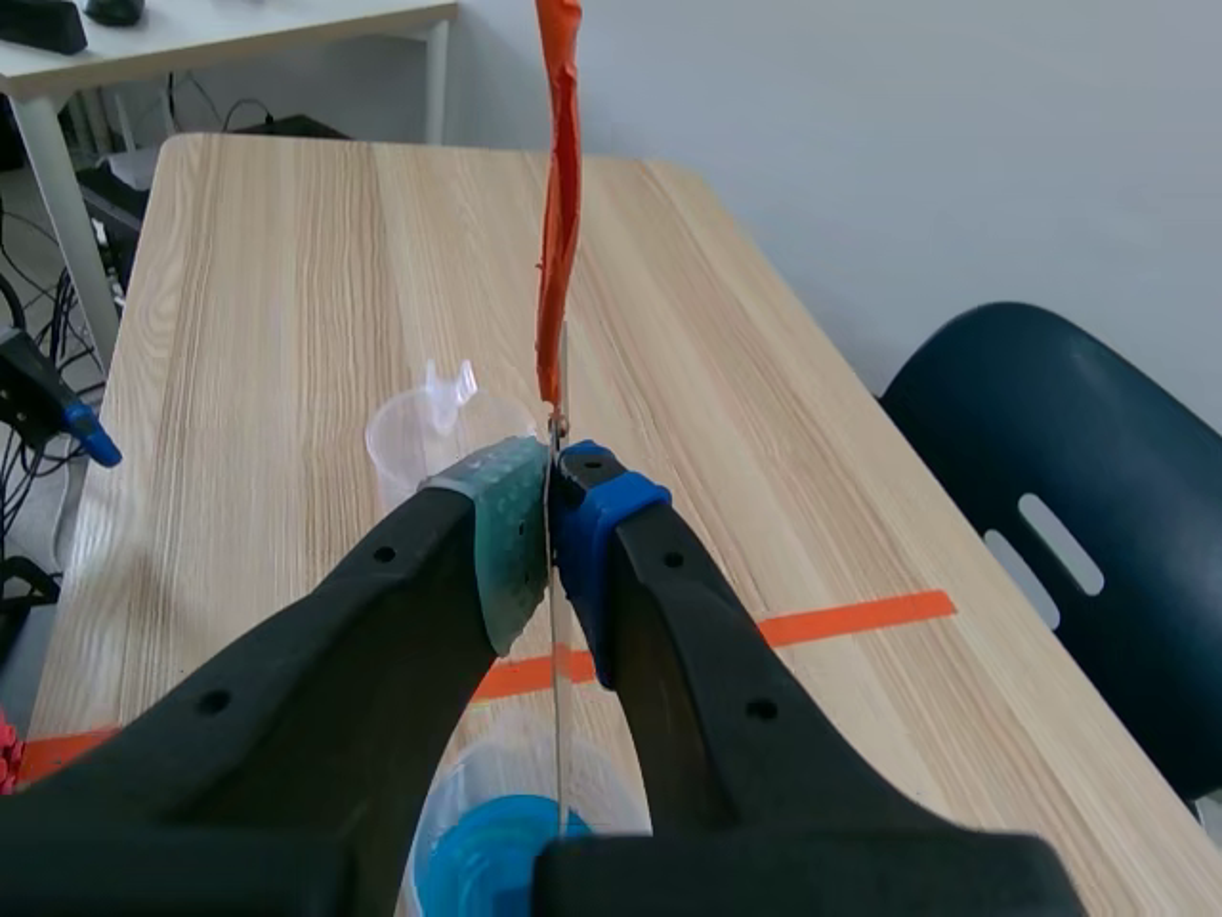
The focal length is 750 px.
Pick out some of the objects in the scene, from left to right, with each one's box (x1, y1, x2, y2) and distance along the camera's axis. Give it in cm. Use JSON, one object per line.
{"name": "clear plastic cup", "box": [367, 361, 537, 514], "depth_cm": 44.4}
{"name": "clear plastic cup", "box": [405, 713, 651, 917], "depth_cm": 33.4}
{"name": "dark blue plastic chair", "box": [882, 304, 1222, 800], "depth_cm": 71.2}

